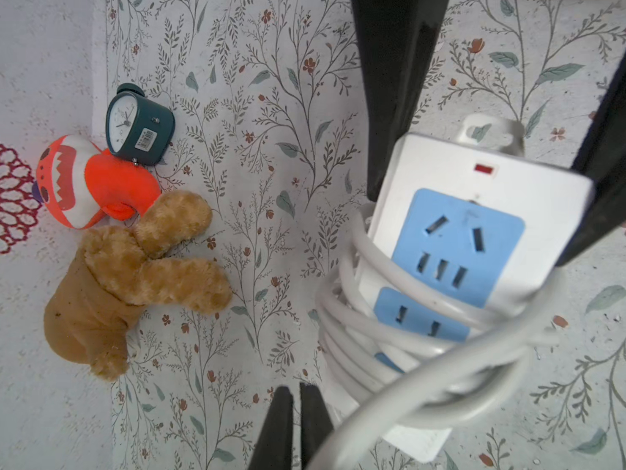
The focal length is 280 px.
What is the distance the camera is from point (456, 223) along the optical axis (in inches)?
3.45

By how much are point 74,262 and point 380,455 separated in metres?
0.414

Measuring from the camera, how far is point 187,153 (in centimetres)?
40.1

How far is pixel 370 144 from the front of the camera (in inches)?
4.06

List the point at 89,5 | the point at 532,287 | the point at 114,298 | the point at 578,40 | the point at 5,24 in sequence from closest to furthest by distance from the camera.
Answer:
the point at 532,287, the point at 578,40, the point at 114,298, the point at 5,24, the point at 89,5

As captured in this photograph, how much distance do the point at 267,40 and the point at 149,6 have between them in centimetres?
23.2

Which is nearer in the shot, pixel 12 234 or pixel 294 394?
pixel 294 394

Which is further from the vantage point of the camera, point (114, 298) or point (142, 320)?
point (142, 320)

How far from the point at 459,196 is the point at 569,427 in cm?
27.3

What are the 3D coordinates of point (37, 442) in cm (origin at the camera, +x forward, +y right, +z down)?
(40.6, -40.2, 28.4)

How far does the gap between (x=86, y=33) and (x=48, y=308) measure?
1.426 feet

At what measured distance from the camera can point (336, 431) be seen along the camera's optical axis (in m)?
0.069

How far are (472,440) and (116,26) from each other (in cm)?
70.9

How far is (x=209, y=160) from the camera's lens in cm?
38.5

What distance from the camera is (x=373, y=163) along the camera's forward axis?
106mm

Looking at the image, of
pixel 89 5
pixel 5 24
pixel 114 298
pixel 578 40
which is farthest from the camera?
pixel 89 5

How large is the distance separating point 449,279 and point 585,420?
263 mm

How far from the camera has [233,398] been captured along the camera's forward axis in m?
0.389

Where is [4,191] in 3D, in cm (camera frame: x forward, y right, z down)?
(38.2, -43.0, -5.7)

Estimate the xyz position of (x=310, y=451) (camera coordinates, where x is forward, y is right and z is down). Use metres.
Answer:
(0.069, -0.001, 0.049)

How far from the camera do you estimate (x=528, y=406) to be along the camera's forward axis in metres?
0.251

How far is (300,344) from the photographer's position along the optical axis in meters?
0.341

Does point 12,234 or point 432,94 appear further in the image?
point 12,234
